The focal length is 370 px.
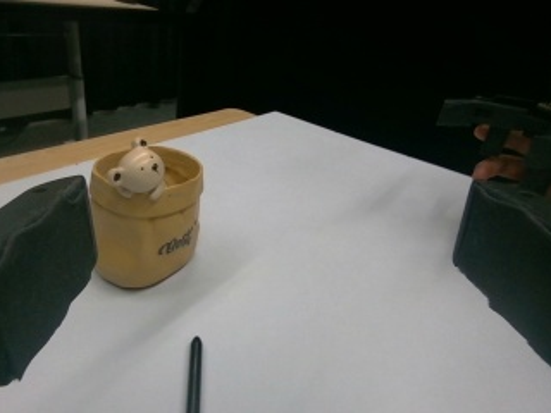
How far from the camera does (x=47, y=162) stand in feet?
1.39

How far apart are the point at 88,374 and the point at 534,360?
29.2cm

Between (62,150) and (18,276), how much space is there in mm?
478

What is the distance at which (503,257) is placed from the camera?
0.08 metres

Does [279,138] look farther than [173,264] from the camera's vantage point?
Yes

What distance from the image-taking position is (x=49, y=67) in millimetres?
1850

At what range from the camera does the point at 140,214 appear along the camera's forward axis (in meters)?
0.23

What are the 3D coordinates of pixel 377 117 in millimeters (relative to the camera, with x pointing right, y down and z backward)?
(279, -244, -1047)

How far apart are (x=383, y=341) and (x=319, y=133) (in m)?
0.45

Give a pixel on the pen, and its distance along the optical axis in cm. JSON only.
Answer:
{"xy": [193, 376], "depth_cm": 20.7}

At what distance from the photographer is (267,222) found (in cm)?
36.8

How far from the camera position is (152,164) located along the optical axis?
0.21m

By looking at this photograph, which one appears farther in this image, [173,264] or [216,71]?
[216,71]

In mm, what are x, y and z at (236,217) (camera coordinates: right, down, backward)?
(-39, 11, -367)

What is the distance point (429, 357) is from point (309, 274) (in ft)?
0.34

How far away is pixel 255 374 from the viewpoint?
221 millimetres

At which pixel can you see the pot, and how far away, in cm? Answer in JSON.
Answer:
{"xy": [147, 233], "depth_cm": 23.4}

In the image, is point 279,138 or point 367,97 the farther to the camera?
point 367,97

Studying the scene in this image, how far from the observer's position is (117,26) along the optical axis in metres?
2.20
